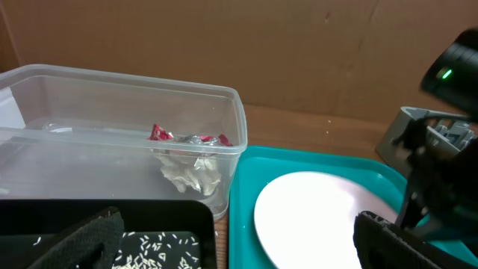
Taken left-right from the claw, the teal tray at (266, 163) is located 0.04 m to the right.
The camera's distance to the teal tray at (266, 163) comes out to 0.41 m.
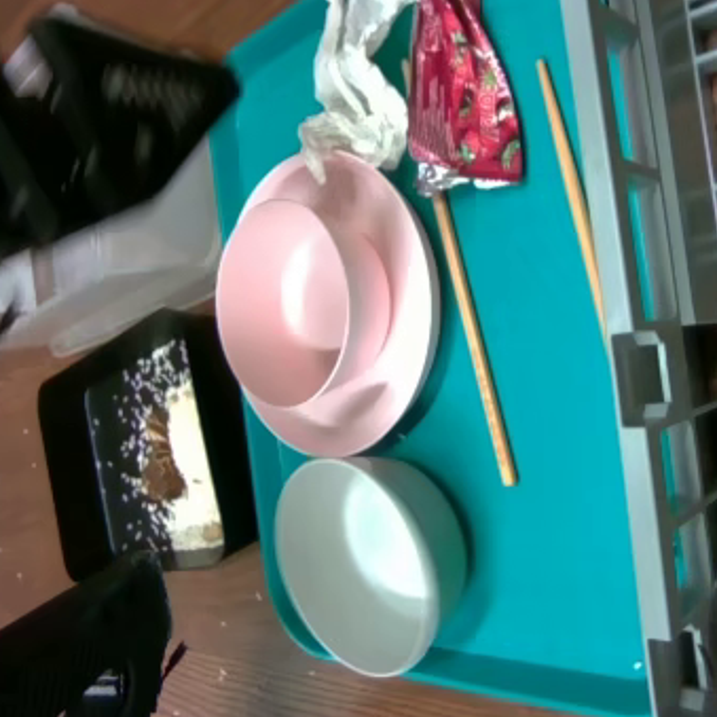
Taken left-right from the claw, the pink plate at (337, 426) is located 0.06 m to the left.
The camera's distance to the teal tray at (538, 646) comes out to 0.36 m.
